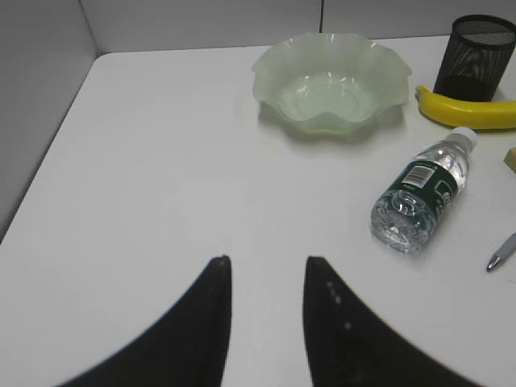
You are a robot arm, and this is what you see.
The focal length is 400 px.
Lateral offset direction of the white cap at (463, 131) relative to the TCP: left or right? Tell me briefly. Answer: For alignment with the white cap at (463, 131), the direction of travel is right.
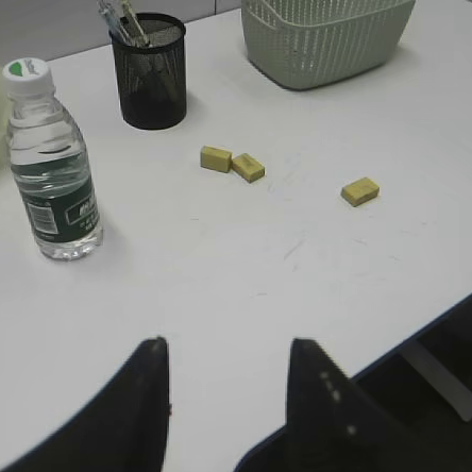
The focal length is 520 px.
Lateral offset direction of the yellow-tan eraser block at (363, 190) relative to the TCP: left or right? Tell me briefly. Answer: For alignment with the yellow-tan eraser block at (363, 190), the direction of travel is right.
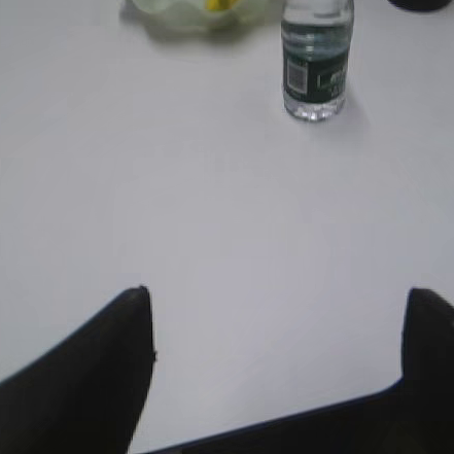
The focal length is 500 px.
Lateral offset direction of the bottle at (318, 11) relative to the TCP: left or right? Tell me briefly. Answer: For alignment with the bottle at (318, 11), the direction of travel is right.
